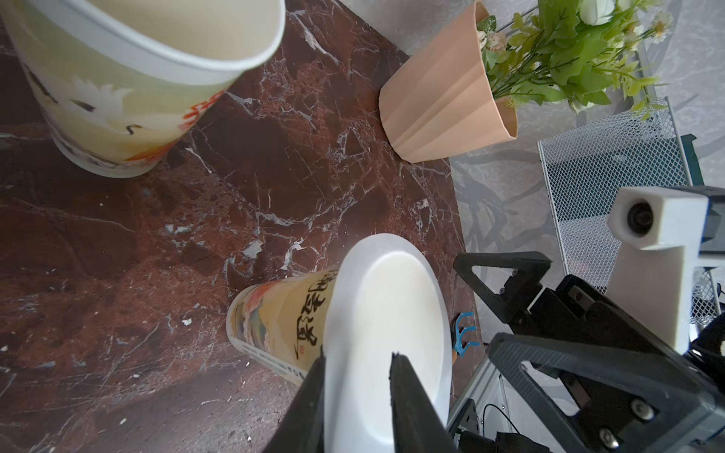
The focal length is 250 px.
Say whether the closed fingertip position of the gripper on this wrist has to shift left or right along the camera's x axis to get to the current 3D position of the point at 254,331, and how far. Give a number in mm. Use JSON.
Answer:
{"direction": "left", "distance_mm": 76}

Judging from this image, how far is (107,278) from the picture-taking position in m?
0.178

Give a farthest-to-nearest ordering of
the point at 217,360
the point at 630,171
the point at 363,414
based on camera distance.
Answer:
the point at 630,171, the point at 217,360, the point at 363,414

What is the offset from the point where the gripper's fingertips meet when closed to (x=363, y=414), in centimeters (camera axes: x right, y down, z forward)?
(0.1, 2.4, 1.1)

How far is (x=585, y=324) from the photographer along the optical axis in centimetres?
17.2

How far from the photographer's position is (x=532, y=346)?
0.129m

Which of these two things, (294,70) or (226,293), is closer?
(226,293)

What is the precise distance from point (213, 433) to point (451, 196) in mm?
616

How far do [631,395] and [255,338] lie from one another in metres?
0.211

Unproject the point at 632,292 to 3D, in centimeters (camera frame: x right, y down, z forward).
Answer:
(17.9, 4.1, 16.7)

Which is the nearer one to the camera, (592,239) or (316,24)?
(316,24)

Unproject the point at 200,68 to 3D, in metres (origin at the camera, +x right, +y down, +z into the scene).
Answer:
(-0.053, -0.049, 0.084)

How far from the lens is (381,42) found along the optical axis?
0.516 m

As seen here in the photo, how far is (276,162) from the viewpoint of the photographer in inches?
11.46

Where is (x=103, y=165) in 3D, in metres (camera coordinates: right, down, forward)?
(-0.166, -0.036, 0.164)

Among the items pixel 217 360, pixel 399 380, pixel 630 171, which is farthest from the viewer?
pixel 630 171

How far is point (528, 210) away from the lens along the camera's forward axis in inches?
25.06

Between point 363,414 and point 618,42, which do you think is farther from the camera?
point 618,42

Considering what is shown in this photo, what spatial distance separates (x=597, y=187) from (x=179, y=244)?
660 mm

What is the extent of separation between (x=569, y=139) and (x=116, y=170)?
671 millimetres

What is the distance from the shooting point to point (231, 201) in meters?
0.248

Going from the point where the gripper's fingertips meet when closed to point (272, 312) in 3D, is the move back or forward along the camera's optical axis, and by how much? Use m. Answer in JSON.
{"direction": "forward", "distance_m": 0.071}

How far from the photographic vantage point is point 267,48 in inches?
3.99

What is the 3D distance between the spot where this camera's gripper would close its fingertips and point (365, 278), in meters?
0.037

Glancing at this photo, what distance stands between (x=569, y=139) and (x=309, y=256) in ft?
1.781

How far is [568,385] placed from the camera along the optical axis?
0.571 feet

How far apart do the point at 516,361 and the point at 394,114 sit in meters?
0.390
